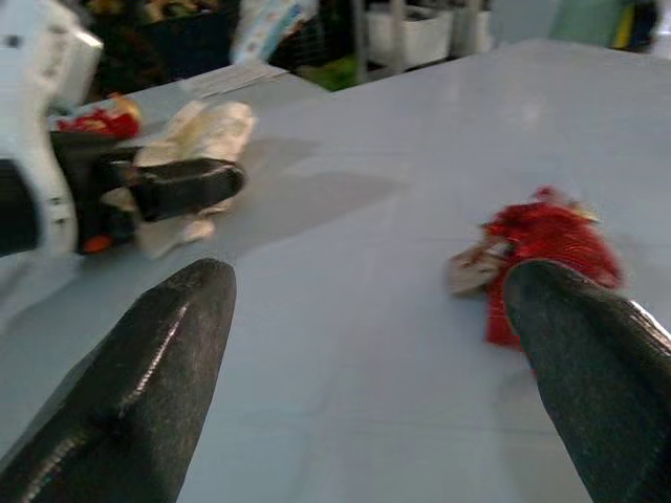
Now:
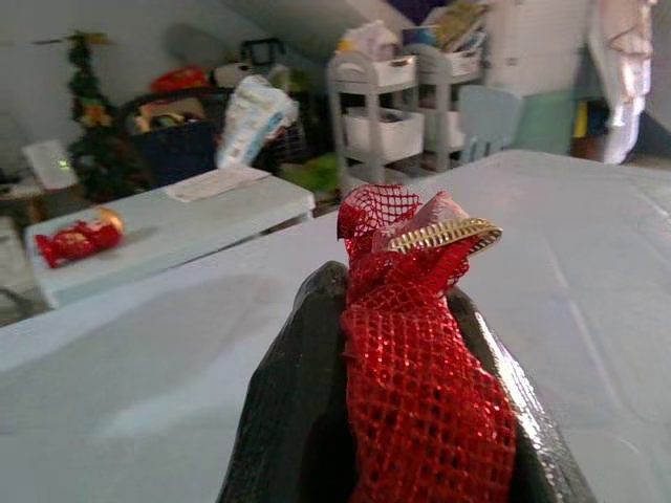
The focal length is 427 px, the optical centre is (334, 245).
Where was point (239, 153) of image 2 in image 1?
[256, 48]
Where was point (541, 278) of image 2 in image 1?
[548, 140]
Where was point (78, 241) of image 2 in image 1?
[97, 128]
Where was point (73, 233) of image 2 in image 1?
[93, 119]
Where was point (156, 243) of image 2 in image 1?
hidden
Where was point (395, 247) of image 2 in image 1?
moved
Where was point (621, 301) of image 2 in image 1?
[619, 158]
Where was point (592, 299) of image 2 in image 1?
[593, 156]
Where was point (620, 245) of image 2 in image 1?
[630, 117]
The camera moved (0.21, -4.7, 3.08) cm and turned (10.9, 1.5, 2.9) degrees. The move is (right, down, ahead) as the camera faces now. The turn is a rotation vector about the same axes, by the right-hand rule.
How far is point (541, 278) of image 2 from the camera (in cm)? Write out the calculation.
Match in image 1: (548, 140)
Lens distortion: small
Without the rotation = (548, 140) rotated by (-10.9, -1.5, -2.9) degrees = (525, 214)
Disparity in y = 214 - 278 = -64 px
Pixels from centre = 214 - 245 = -31 px
Depth = (focal length * move down - pixels from centre * move ahead) / disparity = (427 * (-4.7) - (-31) * 3.08) / (-64) = (-2006.9 - (-95.48)) / (-64) = -1911.42 / (-64) = 29.9 cm
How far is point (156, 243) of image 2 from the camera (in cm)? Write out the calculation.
Match in image 1: hidden, so can't triangulate
Estimated depth ≈ 106.7 cm
